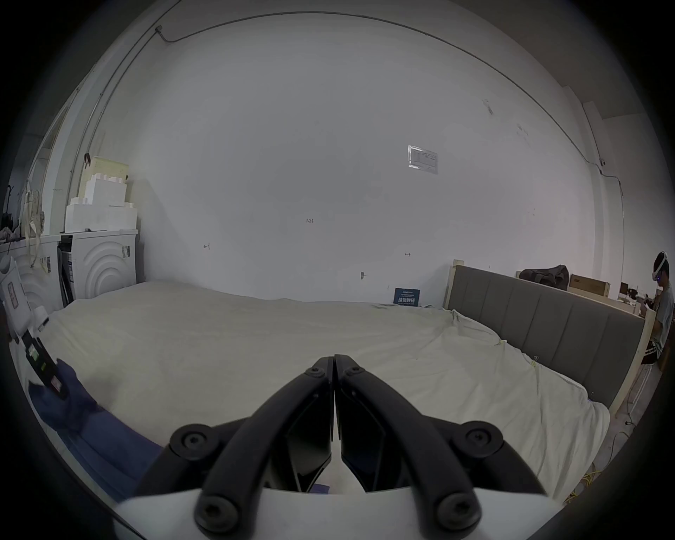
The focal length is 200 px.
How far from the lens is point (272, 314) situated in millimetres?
856

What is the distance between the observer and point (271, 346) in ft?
1.941

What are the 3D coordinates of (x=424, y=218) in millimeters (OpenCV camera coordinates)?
(551, -327, 1163)

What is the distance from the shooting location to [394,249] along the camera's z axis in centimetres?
117.7

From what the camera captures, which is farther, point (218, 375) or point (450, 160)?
point (450, 160)

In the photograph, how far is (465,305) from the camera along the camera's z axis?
37.86 inches

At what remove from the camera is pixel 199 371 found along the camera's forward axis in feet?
1.281

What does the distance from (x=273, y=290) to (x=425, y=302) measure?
0.976 m

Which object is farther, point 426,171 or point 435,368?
point 426,171

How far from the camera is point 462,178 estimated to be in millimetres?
1139

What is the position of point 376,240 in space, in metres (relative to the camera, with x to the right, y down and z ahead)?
(0.231, -0.175, 1.159)

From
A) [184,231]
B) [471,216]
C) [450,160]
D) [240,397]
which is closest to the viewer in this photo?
[240,397]

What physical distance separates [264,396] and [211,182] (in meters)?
1.219

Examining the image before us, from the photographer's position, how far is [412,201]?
1.141m

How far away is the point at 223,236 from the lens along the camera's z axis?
1075 millimetres

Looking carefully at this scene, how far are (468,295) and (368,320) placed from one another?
593 millimetres

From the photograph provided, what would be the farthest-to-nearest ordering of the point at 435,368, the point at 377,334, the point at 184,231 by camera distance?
the point at 184,231 → the point at 377,334 → the point at 435,368

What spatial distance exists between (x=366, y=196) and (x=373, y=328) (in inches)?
29.11

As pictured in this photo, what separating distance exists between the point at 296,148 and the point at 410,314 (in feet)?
3.763

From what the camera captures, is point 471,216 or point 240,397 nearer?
point 240,397

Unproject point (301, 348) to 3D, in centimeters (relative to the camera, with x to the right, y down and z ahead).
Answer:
(-11.7, 25.0, 60.5)

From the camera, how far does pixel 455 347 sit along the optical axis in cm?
65.1

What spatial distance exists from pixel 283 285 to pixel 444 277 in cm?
105.1
